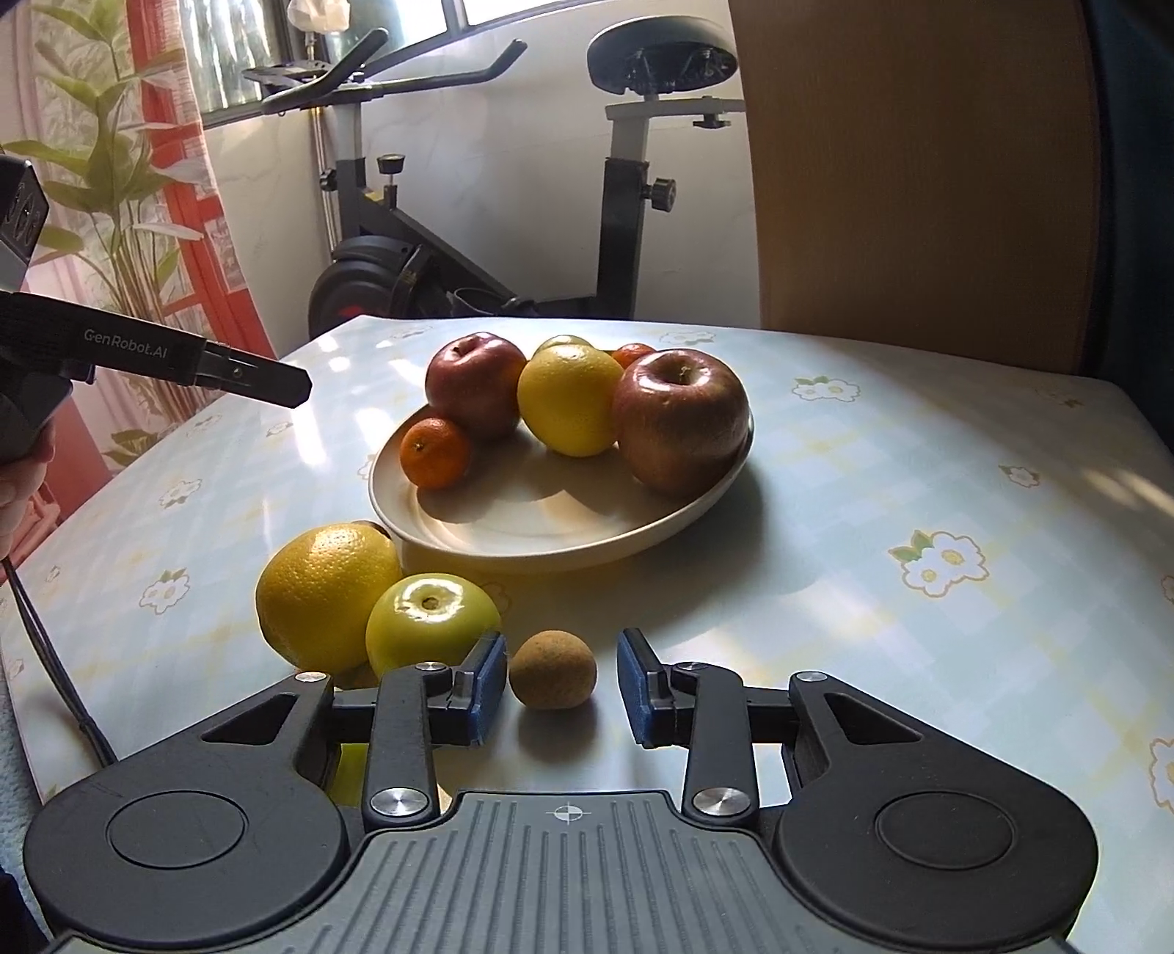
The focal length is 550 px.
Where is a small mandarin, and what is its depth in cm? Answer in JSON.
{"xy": [435, 453], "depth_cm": 27.7}
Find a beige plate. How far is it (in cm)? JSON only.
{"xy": [558, 529], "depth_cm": 25.1}
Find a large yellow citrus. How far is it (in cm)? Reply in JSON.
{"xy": [323, 595], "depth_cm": 18.1}
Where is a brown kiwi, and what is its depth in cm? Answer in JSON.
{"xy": [552, 670], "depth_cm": 16.4}
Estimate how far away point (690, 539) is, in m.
0.24
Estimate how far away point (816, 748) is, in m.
0.07
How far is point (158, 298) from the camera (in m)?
0.68
